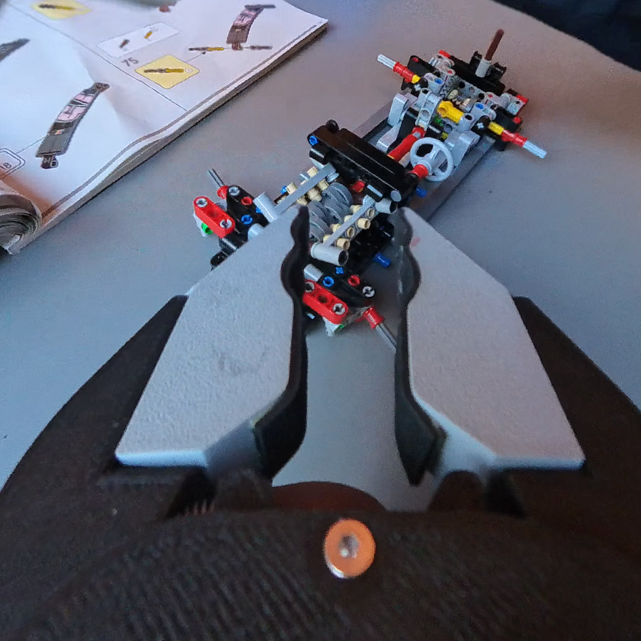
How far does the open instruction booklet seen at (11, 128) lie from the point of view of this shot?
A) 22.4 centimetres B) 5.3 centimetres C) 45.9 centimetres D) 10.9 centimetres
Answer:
A
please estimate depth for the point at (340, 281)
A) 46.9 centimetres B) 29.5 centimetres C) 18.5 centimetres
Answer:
C
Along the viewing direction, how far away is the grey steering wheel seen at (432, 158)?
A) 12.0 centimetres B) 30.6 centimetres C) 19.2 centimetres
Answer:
C
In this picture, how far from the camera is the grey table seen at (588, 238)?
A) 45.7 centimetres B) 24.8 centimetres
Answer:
B
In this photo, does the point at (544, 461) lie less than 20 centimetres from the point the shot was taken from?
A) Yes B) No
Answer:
A
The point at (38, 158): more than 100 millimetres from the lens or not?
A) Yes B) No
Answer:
A
